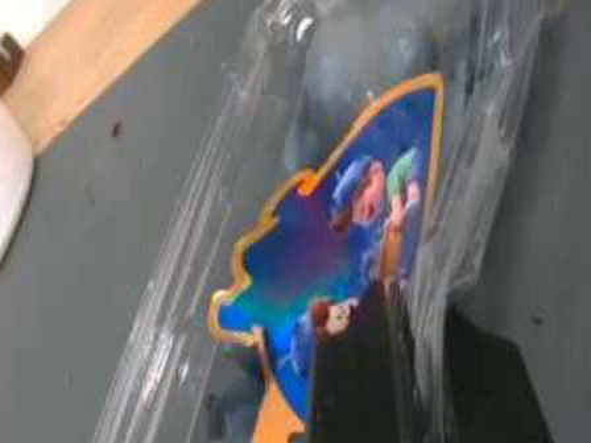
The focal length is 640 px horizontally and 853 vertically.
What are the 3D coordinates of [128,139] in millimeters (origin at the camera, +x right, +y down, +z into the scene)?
(-85, -31, 343)

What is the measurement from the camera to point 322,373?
0.352 ft

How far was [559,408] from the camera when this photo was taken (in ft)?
0.394

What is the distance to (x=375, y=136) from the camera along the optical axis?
0.166 m

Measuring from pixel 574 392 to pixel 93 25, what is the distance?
466mm

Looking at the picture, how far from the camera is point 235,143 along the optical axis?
262mm

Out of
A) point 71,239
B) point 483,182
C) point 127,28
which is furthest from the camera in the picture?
point 127,28

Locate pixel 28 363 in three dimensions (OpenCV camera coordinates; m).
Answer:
(-0.117, 0.048, 0.289)

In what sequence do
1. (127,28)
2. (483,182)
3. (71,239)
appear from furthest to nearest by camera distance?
(127,28) > (71,239) > (483,182)

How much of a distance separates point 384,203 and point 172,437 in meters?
0.093

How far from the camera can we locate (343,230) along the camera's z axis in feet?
0.517

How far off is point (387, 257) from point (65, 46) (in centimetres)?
45.9

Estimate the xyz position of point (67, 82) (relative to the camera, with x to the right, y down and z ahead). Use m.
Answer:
(-0.160, -0.072, 0.476)

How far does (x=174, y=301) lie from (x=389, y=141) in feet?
0.352

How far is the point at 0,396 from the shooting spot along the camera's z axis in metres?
0.290

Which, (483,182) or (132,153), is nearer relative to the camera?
(483,182)

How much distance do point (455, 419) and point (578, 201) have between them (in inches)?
2.62

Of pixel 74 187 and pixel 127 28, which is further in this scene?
pixel 127 28

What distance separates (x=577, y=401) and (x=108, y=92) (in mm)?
336

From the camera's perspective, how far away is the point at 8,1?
636 millimetres

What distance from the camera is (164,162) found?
0.983 ft

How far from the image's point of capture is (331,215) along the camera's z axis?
0.161 metres
